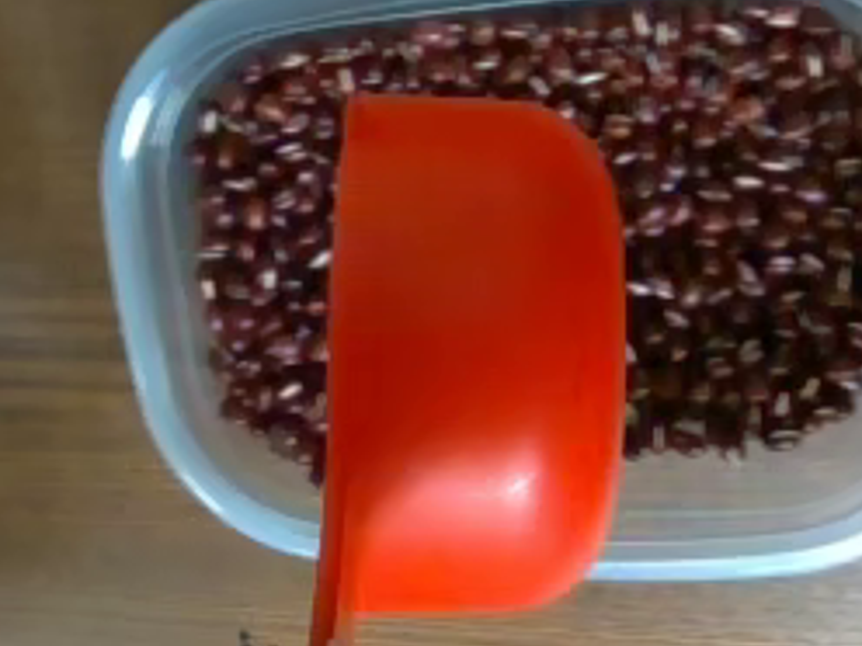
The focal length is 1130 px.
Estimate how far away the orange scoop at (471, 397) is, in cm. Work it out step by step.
True span: about 2.6 cm
Opposite edges: (331, 389), (619, 407)
Apparent span = sqrt((619 - 331)^2 + (407 - 389)^2) = 289 px
Depth = focal length * true span / apparent span = 1130 * 2.6 / 289 = 10.2 cm
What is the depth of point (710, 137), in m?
0.220
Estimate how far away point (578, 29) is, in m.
0.218
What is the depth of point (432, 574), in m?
0.100
